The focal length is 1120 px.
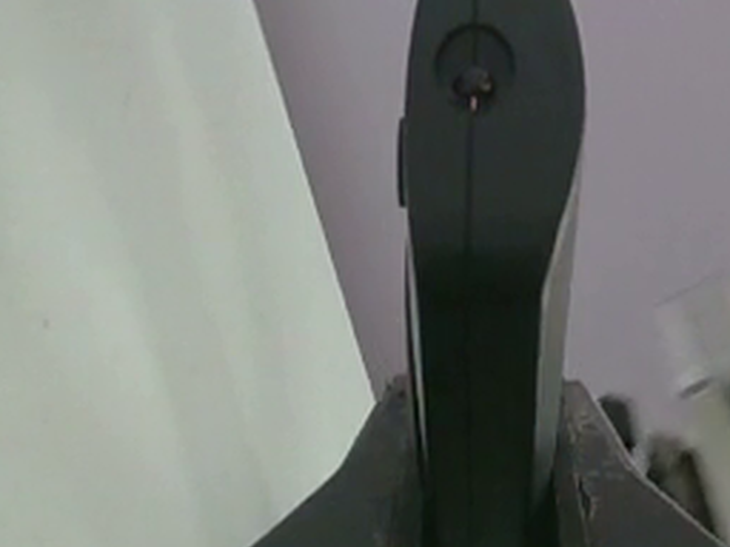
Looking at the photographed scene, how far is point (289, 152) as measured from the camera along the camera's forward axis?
81.0cm

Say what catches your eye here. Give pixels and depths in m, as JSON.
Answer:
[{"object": "remote control", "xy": [494, 192], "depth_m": 0.087}]

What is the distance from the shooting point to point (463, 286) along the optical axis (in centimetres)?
8.9

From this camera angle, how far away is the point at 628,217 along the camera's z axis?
0.836 m

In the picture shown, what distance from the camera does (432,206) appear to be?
0.287 feet

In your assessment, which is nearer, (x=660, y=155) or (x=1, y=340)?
(x=1, y=340)

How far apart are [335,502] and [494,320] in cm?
2.4

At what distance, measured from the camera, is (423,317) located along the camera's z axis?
91 mm

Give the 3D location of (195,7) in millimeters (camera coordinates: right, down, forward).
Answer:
(-105, -168, 714)

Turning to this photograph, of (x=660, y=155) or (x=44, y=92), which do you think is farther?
(x=660, y=155)

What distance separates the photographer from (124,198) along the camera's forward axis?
0.558 m

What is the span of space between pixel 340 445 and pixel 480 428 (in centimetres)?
66.6

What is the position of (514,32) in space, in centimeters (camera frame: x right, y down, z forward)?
(1.2, -2.0, 8.9)

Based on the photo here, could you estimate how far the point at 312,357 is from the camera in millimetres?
746

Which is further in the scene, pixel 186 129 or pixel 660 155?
pixel 660 155

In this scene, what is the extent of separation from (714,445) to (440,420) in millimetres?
217

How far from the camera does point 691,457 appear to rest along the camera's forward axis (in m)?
0.316

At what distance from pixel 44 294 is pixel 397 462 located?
0.385 m
